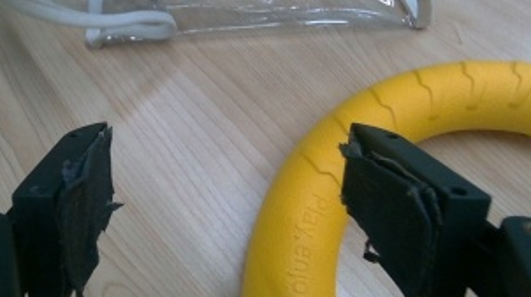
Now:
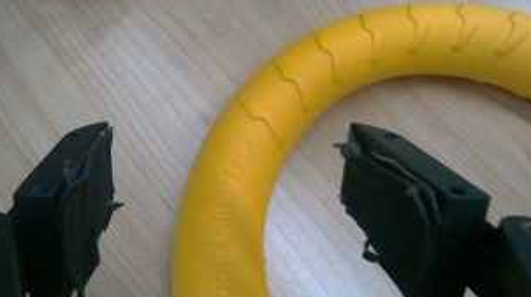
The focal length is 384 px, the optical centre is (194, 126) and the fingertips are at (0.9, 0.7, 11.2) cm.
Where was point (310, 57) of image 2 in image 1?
[371, 112]
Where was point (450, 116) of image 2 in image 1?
[509, 172]
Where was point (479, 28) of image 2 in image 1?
out of view
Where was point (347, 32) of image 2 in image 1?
[404, 88]
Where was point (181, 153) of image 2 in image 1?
[239, 206]
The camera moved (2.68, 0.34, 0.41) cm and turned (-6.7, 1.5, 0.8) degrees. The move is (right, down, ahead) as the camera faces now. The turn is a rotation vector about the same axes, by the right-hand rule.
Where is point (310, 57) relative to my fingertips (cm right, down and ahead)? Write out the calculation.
Same point in image 1: (371, 112)
Lens distortion: small
With the camera's turn undone = (371, 112) rotated by (6.7, -1.5, -0.8) degrees = (360, 65)
Parallax in x = 360 - 310 = 50 px
Pixels from centre = 360 - 194 = 166 px
Depth = (focal length · move right - pixels from centre · move ahead) / parallax = (384 · 2.68 - 166 · 0.41) / 50 = (1029.12 - 68.06) / 50 = 961.06 / 50 = 19.2 cm
Right of the camera = (x - centre x) · depth / focal length = (310 - 194) · 19.2 / 384 = 5.8 cm
Down from the camera = (y - centre y) · depth / focal length = (57 - 126) · 19.2 / 384 = -3.4 cm
Offset = (right, down, depth) - fingertips = (5.8, -3.4, 19.2) - (0.9, 0.7, 11.2) = (4.9, -4.1, 8.0) cm
Between the fingers? no
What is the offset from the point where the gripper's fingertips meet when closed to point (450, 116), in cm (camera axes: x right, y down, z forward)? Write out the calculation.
Same point in image 1: (509, 172)
Lens distortion: small
With the camera's turn undone = (509, 172) rotated by (6.7, -1.5, -0.8) degrees = (491, 122)
Parallax in x = 491 - 450 = 41 px
Pixels from centre = 491 - 194 = 297 px
Depth = (focal length · move right - pixels from centre · move ahead) / parallax = (384 · 2.68 - 297 · 0.41) / 41 = (1029.12 - 121.77) / 41 = 907.35 / 41 = 22.1 cm
Right of the camera ≈ 14.9 cm
Down from the camera ≈ -0.5 cm
Offset = (right, down, depth) - fingertips = (14.9, -0.5, 22.1) - (0.9, 0.7, 11.2) = (14.0, -1.2, 10.9) cm
Between the fingers? no
